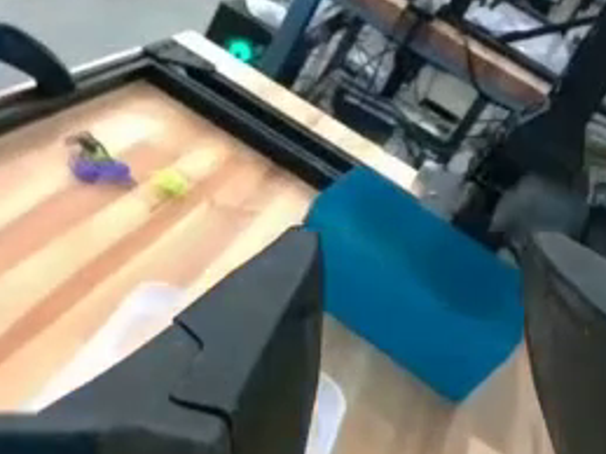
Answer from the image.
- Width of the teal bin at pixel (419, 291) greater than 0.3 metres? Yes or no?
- no
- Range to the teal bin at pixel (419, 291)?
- 544 millimetres
